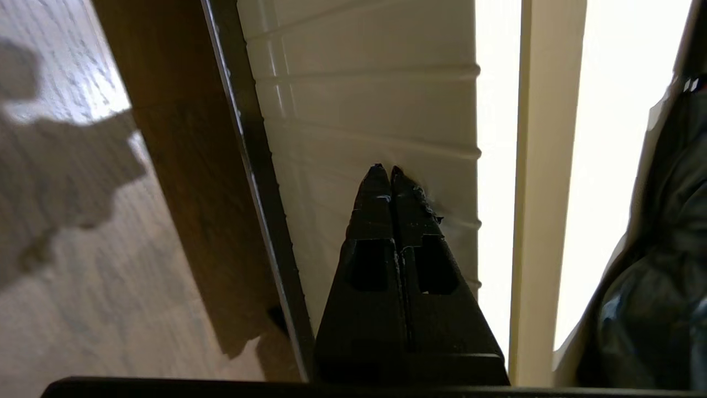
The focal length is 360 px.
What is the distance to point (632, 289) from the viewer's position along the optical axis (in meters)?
0.16

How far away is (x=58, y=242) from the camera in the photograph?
0.38 meters

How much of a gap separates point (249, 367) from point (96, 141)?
39.2cm

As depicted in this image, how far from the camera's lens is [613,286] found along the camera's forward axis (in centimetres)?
16.6

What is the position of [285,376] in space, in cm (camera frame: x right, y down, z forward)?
(-11.8, 30.1, 59.8)

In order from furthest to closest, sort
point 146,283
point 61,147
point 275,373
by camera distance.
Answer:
point 275,373 → point 146,283 → point 61,147

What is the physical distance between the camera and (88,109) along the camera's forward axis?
0.38 m

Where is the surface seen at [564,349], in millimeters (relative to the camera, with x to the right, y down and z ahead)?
(99, 72, 167)

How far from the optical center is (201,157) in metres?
0.45

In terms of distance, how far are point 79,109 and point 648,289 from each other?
0.49 m

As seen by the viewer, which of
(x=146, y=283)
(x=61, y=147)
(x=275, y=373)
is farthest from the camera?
(x=275, y=373)

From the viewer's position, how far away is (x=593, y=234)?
0.15 m

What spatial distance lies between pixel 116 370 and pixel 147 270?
13.1 centimetres

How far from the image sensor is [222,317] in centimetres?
51.7

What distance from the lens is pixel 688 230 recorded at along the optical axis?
0.16 metres

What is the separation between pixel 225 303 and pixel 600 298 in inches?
18.62

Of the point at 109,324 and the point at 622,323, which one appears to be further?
the point at 109,324

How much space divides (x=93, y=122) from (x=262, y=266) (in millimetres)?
282

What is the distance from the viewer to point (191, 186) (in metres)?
0.45

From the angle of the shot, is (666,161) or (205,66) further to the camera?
(205,66)

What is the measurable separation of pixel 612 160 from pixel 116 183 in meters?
0.46

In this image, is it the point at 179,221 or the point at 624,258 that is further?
the point at 179,221

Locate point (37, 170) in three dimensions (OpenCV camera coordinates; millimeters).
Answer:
(-324, -28, 360)
